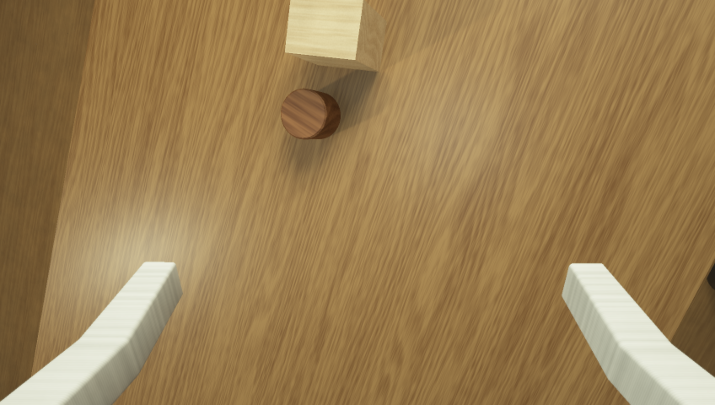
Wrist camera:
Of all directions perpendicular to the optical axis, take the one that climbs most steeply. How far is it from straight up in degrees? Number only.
70

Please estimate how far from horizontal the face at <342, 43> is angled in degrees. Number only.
0

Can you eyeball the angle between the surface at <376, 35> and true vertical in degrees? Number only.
0

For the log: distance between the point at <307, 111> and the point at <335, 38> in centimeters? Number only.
5.9

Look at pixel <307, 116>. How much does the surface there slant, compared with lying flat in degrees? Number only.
0

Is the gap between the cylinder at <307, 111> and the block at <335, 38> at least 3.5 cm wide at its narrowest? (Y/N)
N

